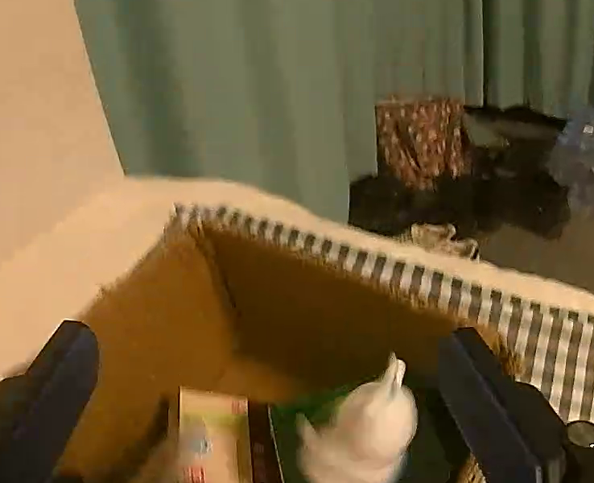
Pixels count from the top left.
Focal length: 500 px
Question: Estimate how far the spot at (527, 443) lies from the spot at (453, 448) in the physical scene.
[A] 0.129 m
[B] 0.189 m
[C] 0.277 m
Answer: B

Question: depth from camera for the spot at (310, 152)
[A] 1.713 m
[B] 1.019 m
Answer: B

Question: Measure how far the spot at (241, 126) and the spot at (383, 397) are from each other.
[A] 1.348 m
[B] 0.683 m
[C] 0.959 m
Answer: B

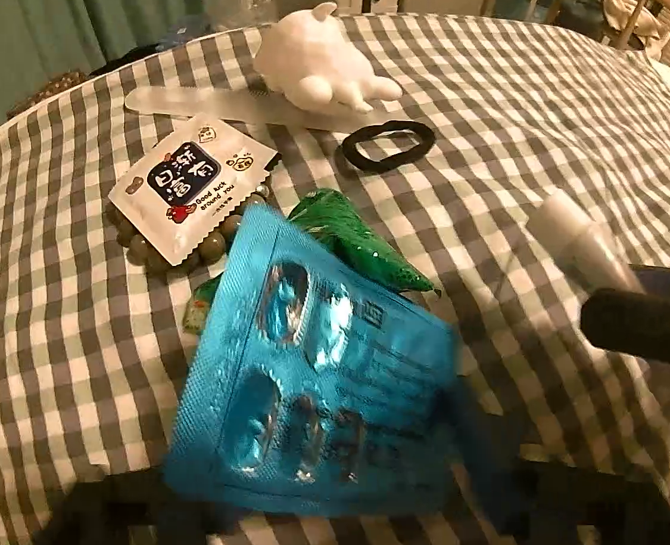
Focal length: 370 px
Question: Estimate how far the spot at (615, 362) lies from the spot at (610, 177) in the physical scene.
[A] 0.115 m
[B] 0.059 m
Answer: A

Question: depth from camera for the spot at (566, 62)
[A] 0.026 m
[B] 0.053 m
[C] 0.108 m
[D] 0.219 m
Answer: D

Question: Measure how far the spot at (339, 436) and the spot at (552, 461) are from each other.
[A] 0.028 m
[B] 0.085 m
[C] 0.049 m
[D] 0.016 m
Answer: B

